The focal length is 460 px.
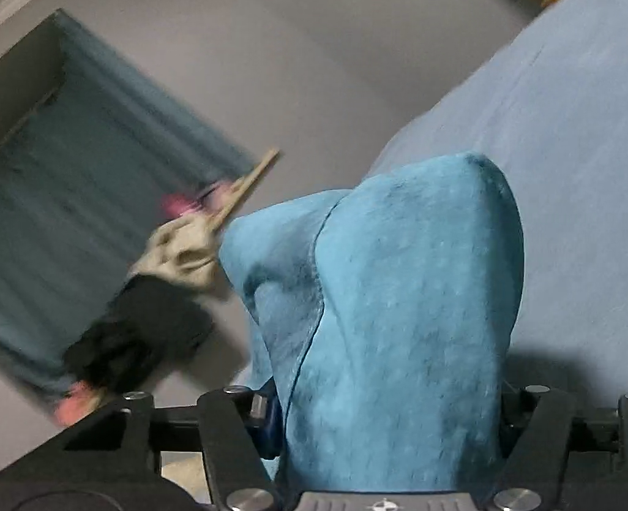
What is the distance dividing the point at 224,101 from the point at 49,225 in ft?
3.645

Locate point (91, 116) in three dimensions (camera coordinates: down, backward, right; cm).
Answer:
(-74.1, -220.4, -124.3)

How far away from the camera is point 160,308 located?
70.07 inches

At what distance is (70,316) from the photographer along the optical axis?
1.991 metres

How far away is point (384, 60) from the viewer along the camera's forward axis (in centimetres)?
235.2

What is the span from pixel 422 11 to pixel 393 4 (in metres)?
0.161

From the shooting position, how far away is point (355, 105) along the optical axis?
96.91 inches

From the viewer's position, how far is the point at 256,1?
96.79 inches

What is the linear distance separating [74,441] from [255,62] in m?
2.546

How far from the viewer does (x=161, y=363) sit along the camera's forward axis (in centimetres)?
179.5

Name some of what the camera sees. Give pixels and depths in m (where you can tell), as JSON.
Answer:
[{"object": "blue curtain", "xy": [45, 199], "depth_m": 2.068}, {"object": "garment", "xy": [394, 297]}]

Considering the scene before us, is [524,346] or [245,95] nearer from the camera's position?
[524,346]

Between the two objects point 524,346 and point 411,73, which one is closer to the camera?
point 524,346

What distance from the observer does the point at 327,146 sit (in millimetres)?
2347

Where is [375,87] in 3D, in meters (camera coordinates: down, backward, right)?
(-0.994, -2.556, 0.342)

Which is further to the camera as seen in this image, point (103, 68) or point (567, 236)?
point (103, 68)

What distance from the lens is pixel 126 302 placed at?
1.780 m

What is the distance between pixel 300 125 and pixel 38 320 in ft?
5.507
